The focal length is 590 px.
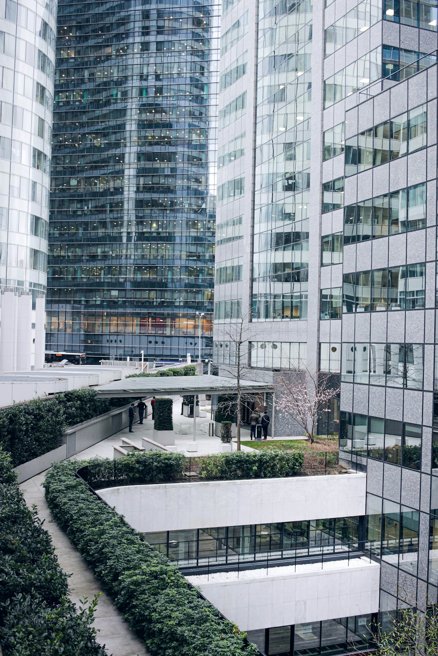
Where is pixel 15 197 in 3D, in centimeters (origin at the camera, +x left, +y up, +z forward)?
(1737, 1118, 5025)

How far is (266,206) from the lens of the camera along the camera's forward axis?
4753 cm

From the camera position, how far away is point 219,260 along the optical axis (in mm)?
57783

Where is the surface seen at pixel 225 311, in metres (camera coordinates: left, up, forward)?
(-0.60, 1.58, 55.72)

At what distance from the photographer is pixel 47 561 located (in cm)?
1130

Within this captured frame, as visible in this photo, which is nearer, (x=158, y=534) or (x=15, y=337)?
(x=158, y=534)

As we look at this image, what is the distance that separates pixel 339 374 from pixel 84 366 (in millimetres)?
26355

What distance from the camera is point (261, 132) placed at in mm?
48818

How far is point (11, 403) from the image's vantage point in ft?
90.8

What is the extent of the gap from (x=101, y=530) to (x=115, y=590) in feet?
8.73

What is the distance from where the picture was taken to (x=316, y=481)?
2787 centimetres

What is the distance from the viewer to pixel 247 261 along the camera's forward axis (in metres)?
50.8

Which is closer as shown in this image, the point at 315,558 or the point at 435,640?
the point at 435,640

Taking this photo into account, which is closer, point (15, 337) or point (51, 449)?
point (51, 449)

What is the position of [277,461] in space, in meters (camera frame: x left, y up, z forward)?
(-2.78, -6.32, 27.79)

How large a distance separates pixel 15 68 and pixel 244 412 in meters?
34.5

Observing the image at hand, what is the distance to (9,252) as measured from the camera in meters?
49.8

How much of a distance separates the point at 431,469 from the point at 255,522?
8.31 meters

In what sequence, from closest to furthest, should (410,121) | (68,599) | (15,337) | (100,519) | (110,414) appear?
1. (68,599)
2. (100,519)
3. (410,121)
4. (110,414)
5. (15,337)

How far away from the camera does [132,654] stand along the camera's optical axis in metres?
10.8

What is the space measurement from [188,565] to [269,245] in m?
28.8

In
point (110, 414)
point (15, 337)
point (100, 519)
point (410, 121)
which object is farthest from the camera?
point (15, 337)

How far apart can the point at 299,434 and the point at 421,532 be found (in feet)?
53.1
